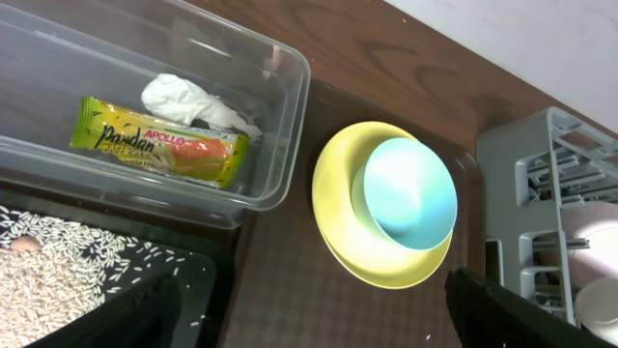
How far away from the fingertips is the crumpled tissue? About 230 mm.
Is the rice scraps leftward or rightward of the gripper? Left.
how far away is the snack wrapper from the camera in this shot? About 268 mm.
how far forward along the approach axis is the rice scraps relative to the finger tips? About 99 mm.
